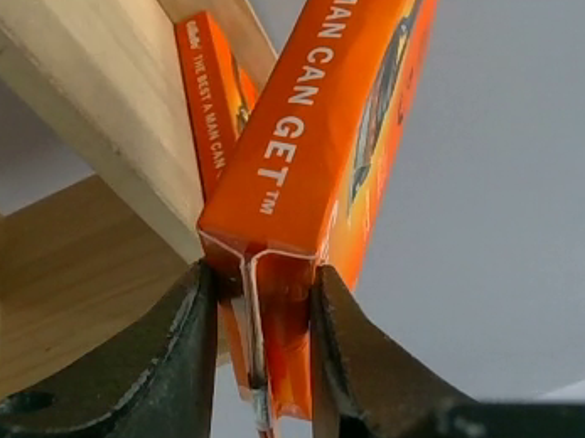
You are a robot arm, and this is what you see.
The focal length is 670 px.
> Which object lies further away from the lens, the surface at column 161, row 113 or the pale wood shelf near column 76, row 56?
The surface at column 161, row 113
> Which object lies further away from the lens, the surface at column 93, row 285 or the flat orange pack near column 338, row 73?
The surface at column 93, row 285
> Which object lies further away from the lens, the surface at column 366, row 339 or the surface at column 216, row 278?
The surface at column 216, row 278
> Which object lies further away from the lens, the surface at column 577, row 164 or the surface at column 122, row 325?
The surface at column 577, row 164
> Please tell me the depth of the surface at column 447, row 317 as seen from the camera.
851 millimeters
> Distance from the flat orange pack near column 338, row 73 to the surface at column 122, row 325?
348 millimeters
